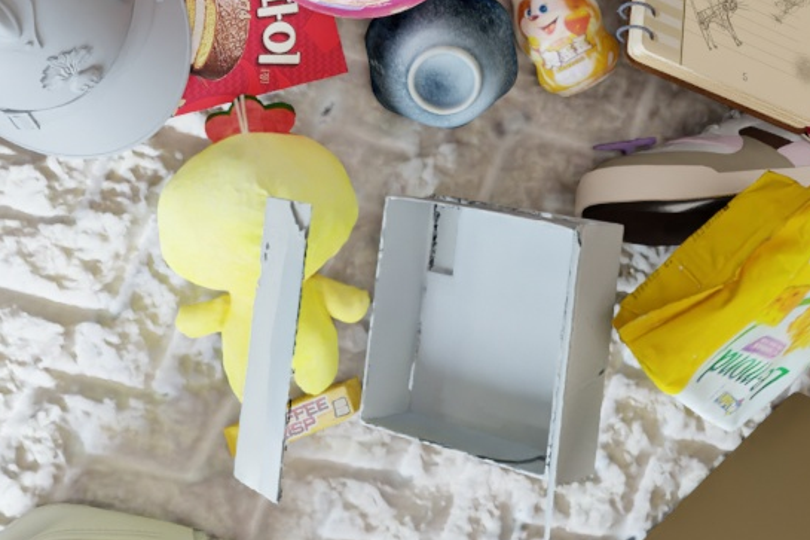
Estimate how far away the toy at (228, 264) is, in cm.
91.0
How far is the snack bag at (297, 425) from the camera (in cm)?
94.6
